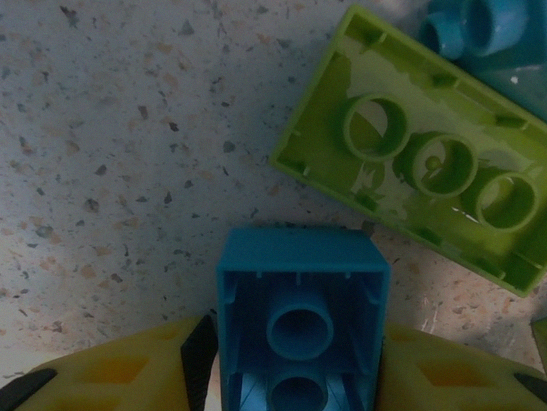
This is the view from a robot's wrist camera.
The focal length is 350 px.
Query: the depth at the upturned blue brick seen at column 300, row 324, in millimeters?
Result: 77 mm.
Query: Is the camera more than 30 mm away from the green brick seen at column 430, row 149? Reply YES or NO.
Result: YES
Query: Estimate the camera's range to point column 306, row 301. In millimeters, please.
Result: Maybe 69 mm.
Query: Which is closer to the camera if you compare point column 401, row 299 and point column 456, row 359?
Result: Point column 456, row 359.
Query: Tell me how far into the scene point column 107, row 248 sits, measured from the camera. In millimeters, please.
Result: Approximately 86 mm.
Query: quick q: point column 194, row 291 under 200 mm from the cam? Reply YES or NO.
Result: YES
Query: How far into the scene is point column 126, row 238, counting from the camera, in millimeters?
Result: About 86 mm.
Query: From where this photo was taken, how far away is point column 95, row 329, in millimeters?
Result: I'd estimate 93 mm.
